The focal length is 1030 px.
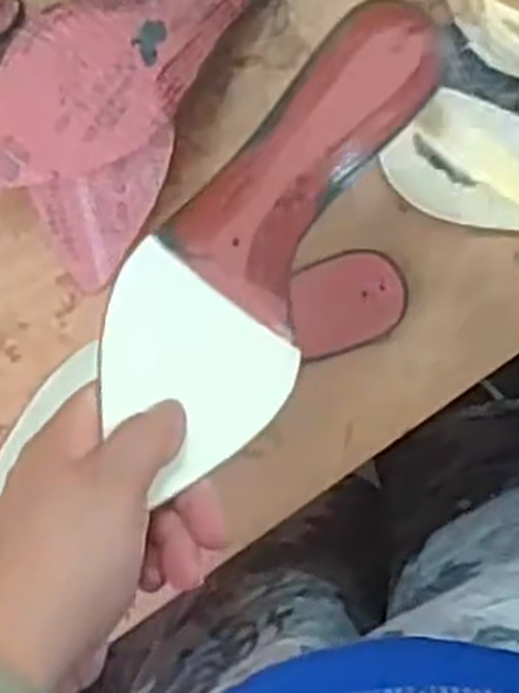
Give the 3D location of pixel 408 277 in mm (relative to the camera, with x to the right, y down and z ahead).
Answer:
(86, -40, 590)

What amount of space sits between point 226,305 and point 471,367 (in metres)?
0.200

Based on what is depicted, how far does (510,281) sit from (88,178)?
246mm

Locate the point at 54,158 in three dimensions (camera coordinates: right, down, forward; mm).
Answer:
(-114, -105, 575)

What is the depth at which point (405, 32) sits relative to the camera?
0.469 metres

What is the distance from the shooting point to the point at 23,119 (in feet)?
1.868

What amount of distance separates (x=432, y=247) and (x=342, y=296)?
5.9cm

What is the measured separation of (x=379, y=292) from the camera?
58.3 cm

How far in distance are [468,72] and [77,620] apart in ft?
1.249

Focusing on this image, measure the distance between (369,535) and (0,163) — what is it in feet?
1.774

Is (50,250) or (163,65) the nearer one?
(163,65)

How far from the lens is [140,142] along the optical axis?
0.562 m

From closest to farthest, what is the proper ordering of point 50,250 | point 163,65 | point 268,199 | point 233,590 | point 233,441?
point 233,441 → point 268,199 → point 163,65 → point 50,250 → point 233,590

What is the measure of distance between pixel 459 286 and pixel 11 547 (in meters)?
0.325

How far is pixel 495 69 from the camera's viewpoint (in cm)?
57.5

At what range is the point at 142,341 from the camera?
0.425 m

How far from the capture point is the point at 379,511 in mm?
1095

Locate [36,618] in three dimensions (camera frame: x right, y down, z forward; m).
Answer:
(-0.072, 0.088, 0.341)

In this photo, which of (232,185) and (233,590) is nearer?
(232,185)

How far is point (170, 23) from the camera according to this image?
546mm

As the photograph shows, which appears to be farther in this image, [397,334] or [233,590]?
[233,590]

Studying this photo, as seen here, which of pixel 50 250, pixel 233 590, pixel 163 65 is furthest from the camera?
pixel 233 590

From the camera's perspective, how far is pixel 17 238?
24.60 inches
